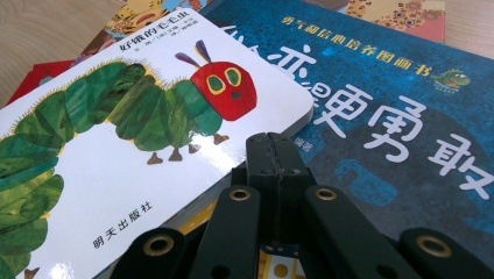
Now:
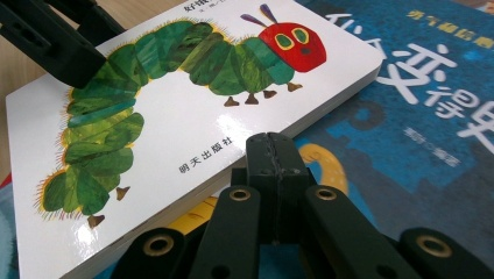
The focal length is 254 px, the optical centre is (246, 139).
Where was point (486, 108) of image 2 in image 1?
[336, 96]
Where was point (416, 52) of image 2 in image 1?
[286, 54]
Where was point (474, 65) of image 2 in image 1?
[329, 60]
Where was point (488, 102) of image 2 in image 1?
[338, 91]
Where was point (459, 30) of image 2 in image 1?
[320, 31]
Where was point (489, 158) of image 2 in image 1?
[335, 139]
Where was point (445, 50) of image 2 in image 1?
[308, 49]
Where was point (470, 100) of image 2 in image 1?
[324, 91]
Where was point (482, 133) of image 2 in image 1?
[331, 118]
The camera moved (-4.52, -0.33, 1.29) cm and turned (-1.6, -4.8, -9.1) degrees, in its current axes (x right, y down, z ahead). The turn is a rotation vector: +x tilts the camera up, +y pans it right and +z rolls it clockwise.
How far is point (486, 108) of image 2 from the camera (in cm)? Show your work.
Match in image 1: (336, 96)
Lens distortion: small
With the camera's turn undone = (336, 96) rotated by (1.6, 4.8, 9.1) degrees = (368, 104)
Shift in x = 368 - 486 = -118 px
Pixels from centre = 368 - 246 = 122 px
Depth = (focal length · move right - pixels from centre · move ahead) / shift = (254 · (-4.52) - 122 · 1.29) / (-118) = (-1148.08 - 157.38) / (-118) = -1305.46 / (-118) = 11.1 cm
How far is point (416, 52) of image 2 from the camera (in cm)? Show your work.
Match in image 1: (286, 54)
Lens distortion: small
With the camera's turn undone = (286, 54) rotated by (1.6, 4.8, 9.1) degrees = (323, 54)
Shift in x = 323 - 416 = -93 px
Pixels from centre = 323 - 246 = 77 px
Depth = (focal length · move right - pixels from centre · move ahead) / shift = (254 · (-4.52) - 77 · 1.29) / (-93) = (-1148.08 - 99.33) / (-93) = -1247.41 / (-93) = 13.4 cm
